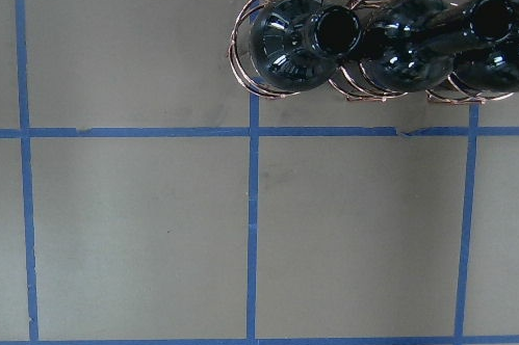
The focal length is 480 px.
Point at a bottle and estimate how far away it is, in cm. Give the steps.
Pixel: (284, 51)
Edge pixels: (263, 9), (336, 68)
Apparent span = √((336 - 263)² + (68 - 9)²) = 94 px
True span ≈ 6.8 cm
Depth = focal length · true span / apparent span = 480 · 6.8 / 94 = 34.7 cm
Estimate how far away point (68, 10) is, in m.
0.499
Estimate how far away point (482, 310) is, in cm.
55.1
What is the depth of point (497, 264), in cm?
54.4
